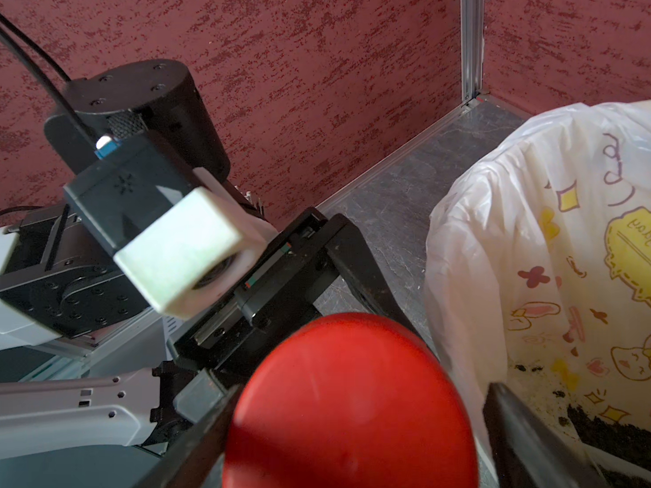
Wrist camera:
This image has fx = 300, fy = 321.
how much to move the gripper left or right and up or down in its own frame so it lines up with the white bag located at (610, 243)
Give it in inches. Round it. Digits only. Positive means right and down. 8, 1
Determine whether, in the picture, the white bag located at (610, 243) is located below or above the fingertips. Above.
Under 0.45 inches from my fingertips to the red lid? No.
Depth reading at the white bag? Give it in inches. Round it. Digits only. 10
